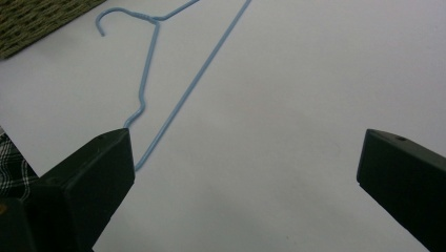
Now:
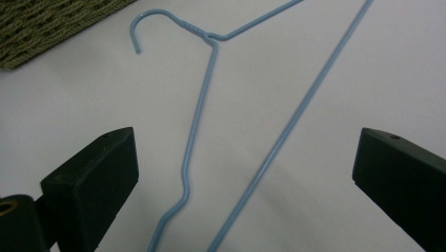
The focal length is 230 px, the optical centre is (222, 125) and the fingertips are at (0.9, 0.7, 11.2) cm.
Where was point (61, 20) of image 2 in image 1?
[43, 19]
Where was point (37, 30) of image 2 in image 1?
[25, 27]
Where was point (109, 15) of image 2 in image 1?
[79, 16]
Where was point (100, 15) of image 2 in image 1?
[72, 15]
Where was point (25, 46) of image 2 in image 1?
[16, 39]
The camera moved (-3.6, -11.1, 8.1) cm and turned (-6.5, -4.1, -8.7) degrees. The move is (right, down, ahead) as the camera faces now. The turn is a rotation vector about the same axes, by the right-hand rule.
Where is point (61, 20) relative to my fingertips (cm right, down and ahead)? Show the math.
Same point in image 1: (43, 19)
Lens distortion: small
Corrected for the turn = (43, 19) rotated by (6.5, 4.1, 8.7) degrees = (77, -34)
Disparity in y = -34 - 20 = -54 px
Pixels from centre = -34 - 125 = -159 px
Depth = (focal length · move down - pixels from centre · move ahead) / disparity = (230 · (-11.1) - (-159) · 8.1) / (-54) = (-2553 - (-1287.9)) / (-54) = -1265.1 / (-54) = 23.4 cm
Right of the camera ≈ -16.6 cm
Down from the camera ≈ -10.8 cm
From the fingertips = (right, down, depth) - fingertips = (-16.6, -10.8, 23.4) - (0.9, 0.7, 11.2) = (-17.5, -11.5, 12.2) cm
Between the fingers? no
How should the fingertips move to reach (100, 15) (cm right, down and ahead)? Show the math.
Same point in image 1: (72, 15)
Lens distortion: small
Corrected for the turn = (72, 15) rotated by (6.5, 4.1, 8.7) degrees = (106, -35)
Disparity in y = -35 - 15 = -50 px
Pixels from centre = -35 - 125 = -160 px
Depth = (focal length · move down - pixels from centre · move ahead) / disparity = (230 · (-11.1) - (-160) · 8.1) / (-50) = (-2553 - (-1296)) / (-50) = -1257 / (-50) = 25.1 cm
Right of the camera ≈ -13.6 cm
Down from the camera ≈ -12.2 cm
From the fingertips = (right, down, depth) - fingertips = (-13.6, -12.2, 25.1) - (0.9, 0.7, 11.2) = (-14.5, -12.9, 13.9) cm
Between the fingers? no
